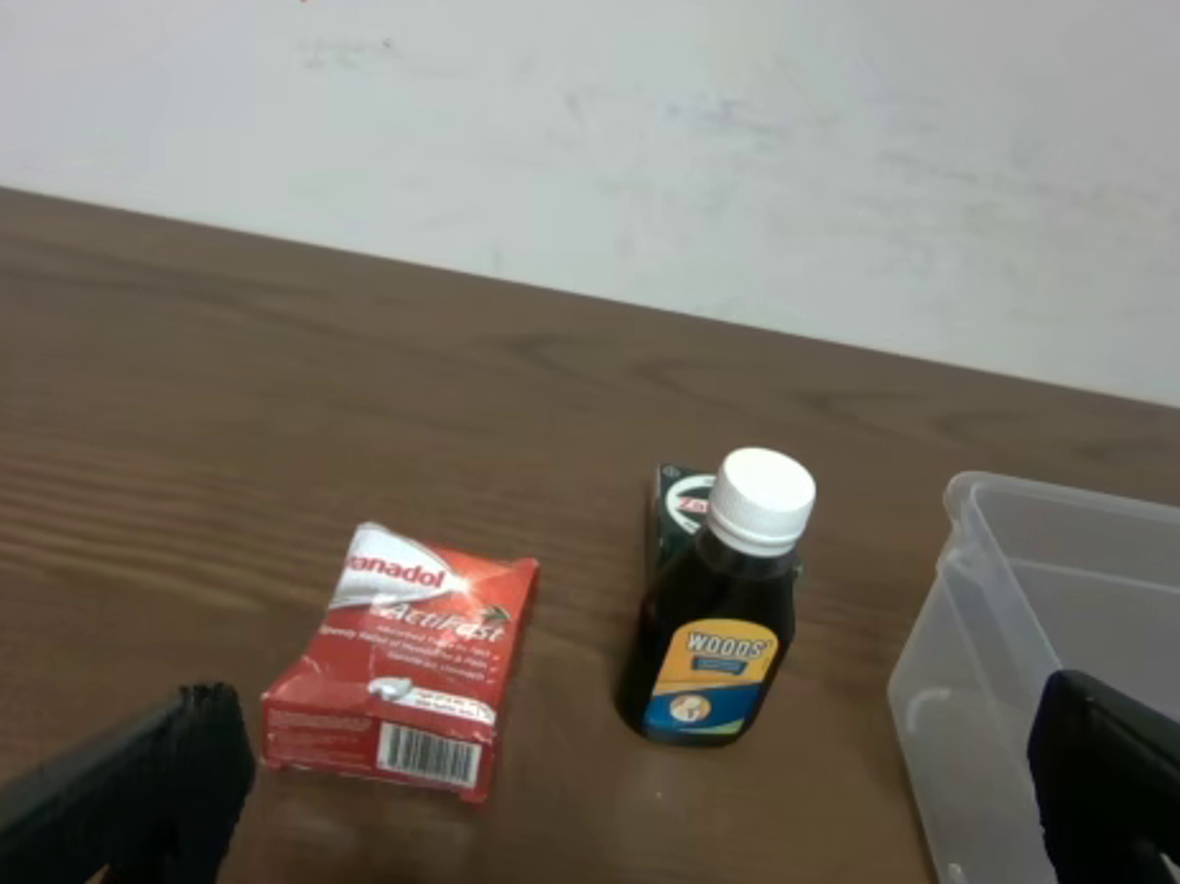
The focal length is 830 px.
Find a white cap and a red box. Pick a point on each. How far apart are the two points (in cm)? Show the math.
White cap: at (763, 498), depth ≈ 24.4 cm
Red box: at (406, 661), depth ≈ 25.5 cm
Gap across the image ≈ 12.0 cm
Depth gap = 25.5 − 24.4 = 1.1 cm
Total distance = √(gap across the image² + depth gap²) = √(12.0² + 1.1²) = 12.1 cm
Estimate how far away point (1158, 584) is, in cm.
31.6
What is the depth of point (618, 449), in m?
0.449
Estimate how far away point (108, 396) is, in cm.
39.9
